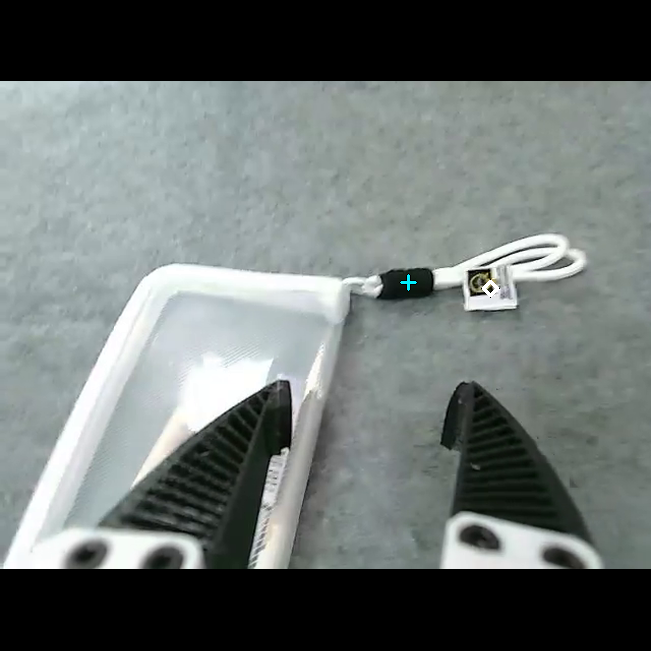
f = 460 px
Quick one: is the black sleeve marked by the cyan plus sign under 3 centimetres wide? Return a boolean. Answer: true
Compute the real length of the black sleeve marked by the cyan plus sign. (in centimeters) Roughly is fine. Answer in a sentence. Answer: It measures roughly 3 centimetres.
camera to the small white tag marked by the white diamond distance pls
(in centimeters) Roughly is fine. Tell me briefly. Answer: Estimated at 26 centimetres.
